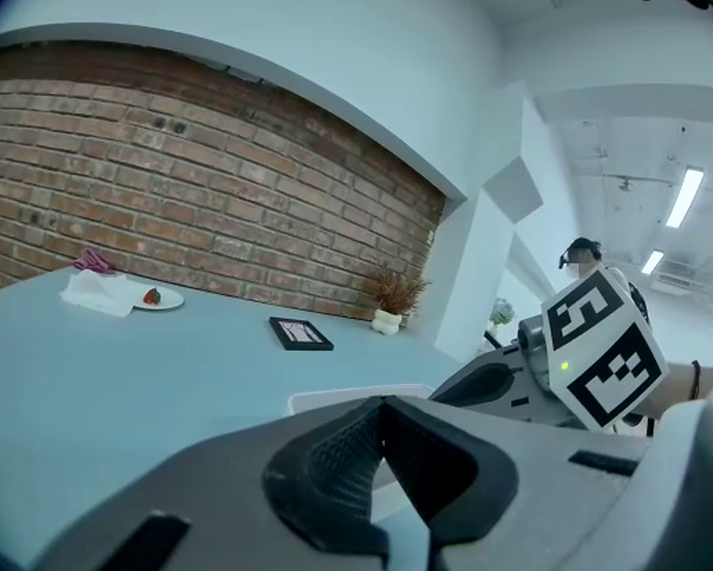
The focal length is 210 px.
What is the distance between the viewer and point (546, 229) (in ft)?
4.513

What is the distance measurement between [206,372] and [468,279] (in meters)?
0.948

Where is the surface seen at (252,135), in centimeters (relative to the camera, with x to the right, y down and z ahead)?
(-32.7, -46.3, 54.5)

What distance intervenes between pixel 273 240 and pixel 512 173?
1.013 metres

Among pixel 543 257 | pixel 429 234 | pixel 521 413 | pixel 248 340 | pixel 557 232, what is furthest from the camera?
pixel 557 232

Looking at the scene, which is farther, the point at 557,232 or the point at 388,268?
the point at 557,232

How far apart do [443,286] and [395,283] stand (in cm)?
29.3

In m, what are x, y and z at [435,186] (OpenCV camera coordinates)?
(0.368, -0.480, 0.907)

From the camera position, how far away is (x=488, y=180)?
77.1 cm

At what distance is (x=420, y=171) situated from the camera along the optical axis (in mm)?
773

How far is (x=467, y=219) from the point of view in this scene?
829 mm

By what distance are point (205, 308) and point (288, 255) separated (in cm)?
30.5

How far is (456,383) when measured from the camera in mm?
175

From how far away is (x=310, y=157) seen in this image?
2.109 ft

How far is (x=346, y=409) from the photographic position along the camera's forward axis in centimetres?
8.4

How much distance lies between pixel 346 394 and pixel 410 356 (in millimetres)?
408

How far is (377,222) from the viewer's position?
0.810 meters

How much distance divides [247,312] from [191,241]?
0.900 feet

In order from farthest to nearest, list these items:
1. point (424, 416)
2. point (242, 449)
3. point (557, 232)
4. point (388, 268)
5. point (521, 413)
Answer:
point (557, 232) → point (388, 268) → point (521, 413) → point (424, 416) → point (242, 449)

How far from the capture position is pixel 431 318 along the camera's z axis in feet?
2.869

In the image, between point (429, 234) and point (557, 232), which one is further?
point (557, 232)

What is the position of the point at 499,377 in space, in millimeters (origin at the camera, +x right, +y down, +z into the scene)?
(128, 84, 154)

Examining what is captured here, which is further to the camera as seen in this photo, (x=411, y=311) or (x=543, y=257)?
(x=543, y=257)
